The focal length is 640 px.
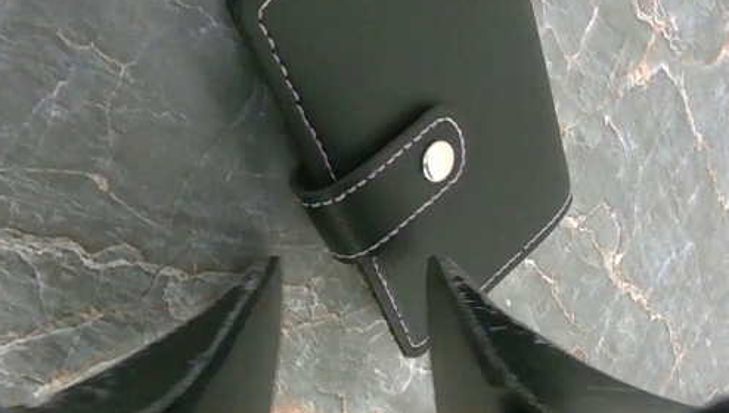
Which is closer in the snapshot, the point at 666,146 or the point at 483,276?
the point at 483,276

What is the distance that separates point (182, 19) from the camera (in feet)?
0.409

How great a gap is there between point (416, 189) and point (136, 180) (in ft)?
0.203

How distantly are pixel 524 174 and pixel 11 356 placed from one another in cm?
13.0

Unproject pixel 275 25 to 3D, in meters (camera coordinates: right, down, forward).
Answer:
(-0.017, -0.034, 0.121)

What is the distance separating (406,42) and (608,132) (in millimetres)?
119

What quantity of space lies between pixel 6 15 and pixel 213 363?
69mm

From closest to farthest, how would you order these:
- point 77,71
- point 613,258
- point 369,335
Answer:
1. point 77,71
2. point 369,335
3. point 613,258

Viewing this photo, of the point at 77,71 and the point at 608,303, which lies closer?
the point at 77,71

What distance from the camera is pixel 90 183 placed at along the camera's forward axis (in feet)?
0.400

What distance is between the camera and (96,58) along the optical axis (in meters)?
0.117

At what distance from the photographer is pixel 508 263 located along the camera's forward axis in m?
0.183

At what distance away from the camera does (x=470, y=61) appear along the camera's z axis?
0.152 metres

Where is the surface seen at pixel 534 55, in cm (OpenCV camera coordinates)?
(4.5, -4.0, 16.8)

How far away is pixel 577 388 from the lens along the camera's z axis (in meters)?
0.077

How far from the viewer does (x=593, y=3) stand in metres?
0.205

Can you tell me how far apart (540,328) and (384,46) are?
14.0 centimetres

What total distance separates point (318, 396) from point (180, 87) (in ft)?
0.299

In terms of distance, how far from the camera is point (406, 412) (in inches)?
7.83

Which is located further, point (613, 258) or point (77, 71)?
point (613, 258)

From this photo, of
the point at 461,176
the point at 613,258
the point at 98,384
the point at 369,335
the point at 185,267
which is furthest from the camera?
the point at 613,258

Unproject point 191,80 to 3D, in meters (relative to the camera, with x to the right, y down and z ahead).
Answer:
(-0.035, -0.026, 0.129)

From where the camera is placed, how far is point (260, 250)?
15.0cm
